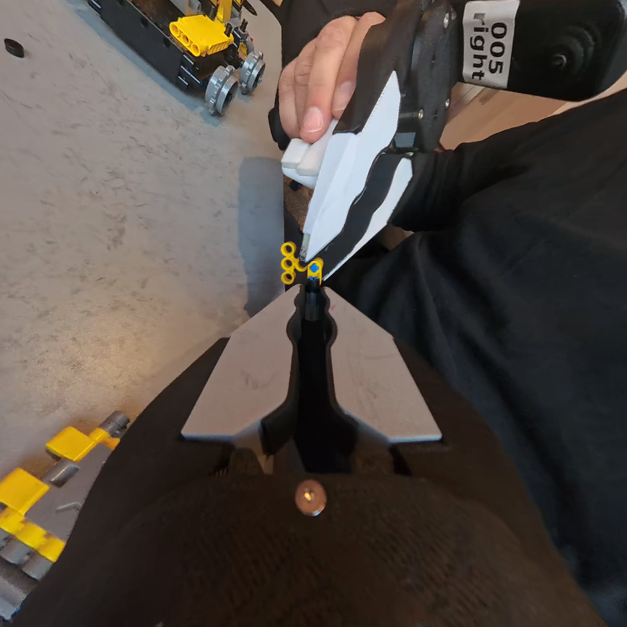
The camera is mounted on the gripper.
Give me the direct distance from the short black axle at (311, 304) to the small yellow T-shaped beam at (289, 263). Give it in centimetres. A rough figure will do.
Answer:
3 centimetres
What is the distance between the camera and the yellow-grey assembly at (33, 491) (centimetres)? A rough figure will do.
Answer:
8 centimetres
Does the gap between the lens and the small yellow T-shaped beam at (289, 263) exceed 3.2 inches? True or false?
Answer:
True
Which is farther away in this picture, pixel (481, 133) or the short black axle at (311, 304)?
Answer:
Pixel (481, 133)
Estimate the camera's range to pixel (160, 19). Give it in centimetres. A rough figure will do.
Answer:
20 centimetres
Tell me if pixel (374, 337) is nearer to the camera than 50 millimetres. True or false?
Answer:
False
